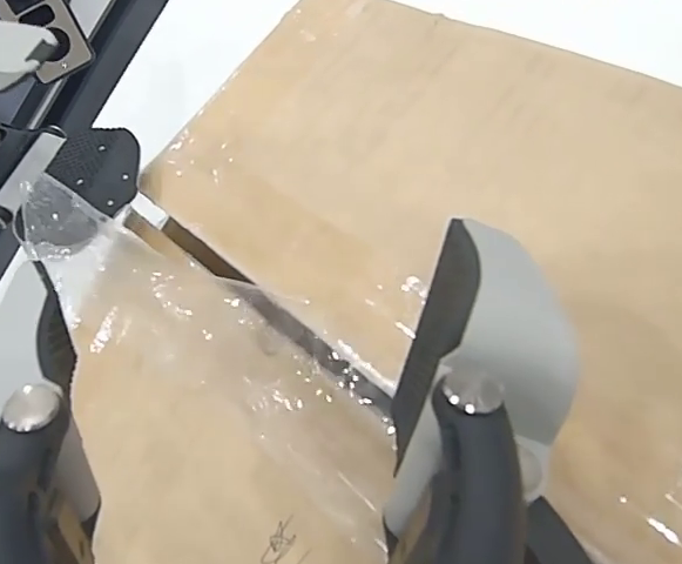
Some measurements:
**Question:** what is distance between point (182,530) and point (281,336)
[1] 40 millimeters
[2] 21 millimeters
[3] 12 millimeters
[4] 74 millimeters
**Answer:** [4]

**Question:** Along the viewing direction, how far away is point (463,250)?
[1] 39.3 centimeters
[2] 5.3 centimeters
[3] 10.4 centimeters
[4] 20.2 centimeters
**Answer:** [3]

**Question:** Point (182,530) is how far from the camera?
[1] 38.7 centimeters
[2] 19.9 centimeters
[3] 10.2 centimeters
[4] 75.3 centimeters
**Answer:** [2]

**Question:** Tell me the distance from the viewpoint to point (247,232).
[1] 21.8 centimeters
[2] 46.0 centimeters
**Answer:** [1]

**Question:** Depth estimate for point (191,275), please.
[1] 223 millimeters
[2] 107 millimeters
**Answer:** [1]

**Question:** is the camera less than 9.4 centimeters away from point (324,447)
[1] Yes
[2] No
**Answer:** [2]

